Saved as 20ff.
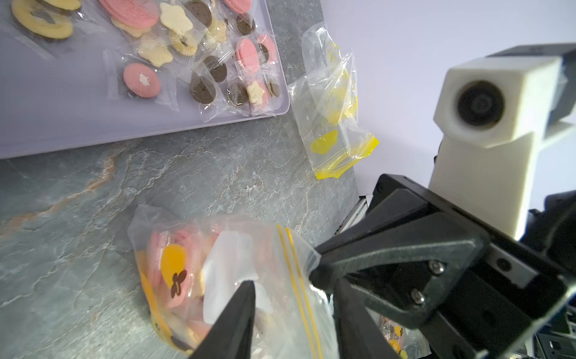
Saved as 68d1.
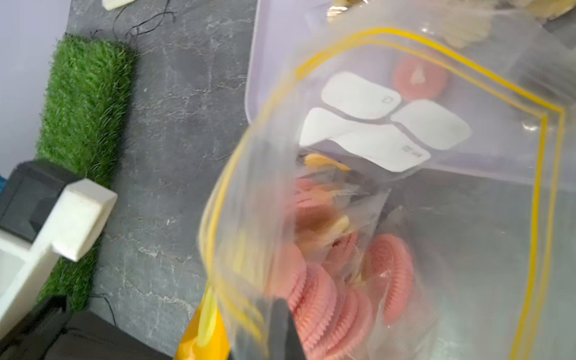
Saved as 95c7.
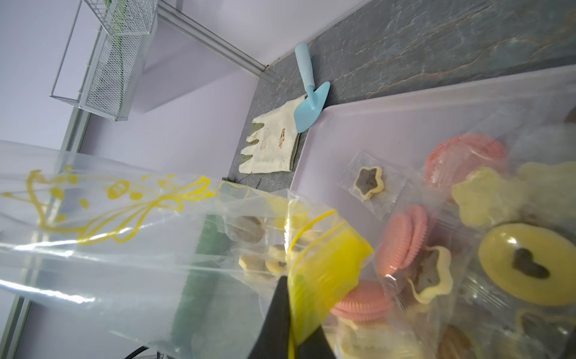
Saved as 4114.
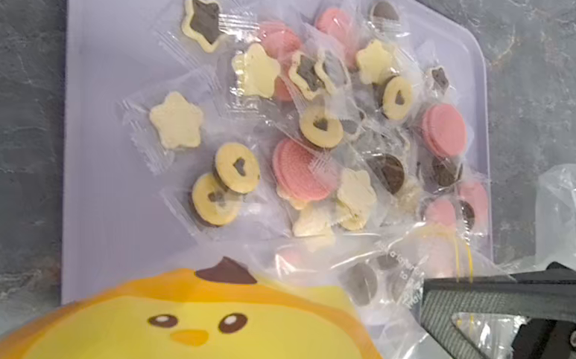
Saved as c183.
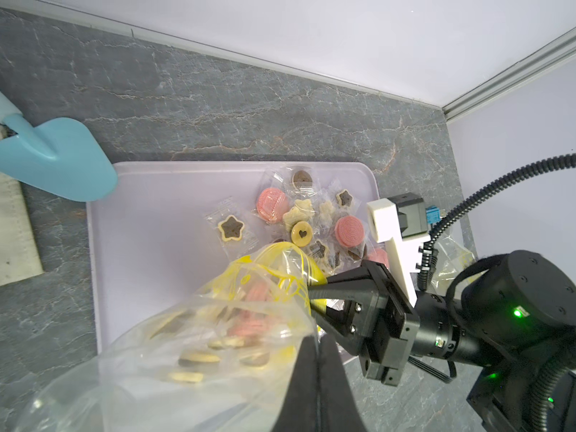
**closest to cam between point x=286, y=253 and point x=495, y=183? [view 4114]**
point x=286, y=253

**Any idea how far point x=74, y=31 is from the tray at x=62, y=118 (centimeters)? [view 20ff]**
approx. 7.1 cm

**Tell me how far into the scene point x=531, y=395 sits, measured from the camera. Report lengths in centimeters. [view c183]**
approx. 14.9 cm

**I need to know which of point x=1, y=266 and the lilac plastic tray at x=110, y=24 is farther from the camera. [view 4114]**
the lilac plastic tray at x=110, y=24

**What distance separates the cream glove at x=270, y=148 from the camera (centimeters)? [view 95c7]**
approx. 40.3 cm

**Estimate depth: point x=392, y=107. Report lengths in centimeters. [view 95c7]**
approx. 19.2 cm

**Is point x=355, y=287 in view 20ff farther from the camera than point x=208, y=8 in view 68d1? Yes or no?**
no

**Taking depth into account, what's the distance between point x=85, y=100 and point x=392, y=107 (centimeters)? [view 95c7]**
approx. 55.3 cm

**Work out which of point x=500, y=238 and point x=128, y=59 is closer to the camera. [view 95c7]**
point x=500, y=238

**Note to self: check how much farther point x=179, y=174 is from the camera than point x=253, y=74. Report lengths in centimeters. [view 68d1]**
approx. 6.5 cm

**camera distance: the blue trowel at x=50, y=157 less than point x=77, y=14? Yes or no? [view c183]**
yes

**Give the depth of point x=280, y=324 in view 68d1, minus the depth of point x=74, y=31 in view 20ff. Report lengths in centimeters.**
-8.2 cm

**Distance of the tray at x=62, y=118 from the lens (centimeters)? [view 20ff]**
approx. 16.1 cm

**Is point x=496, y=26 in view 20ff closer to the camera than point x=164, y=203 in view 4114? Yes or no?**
no

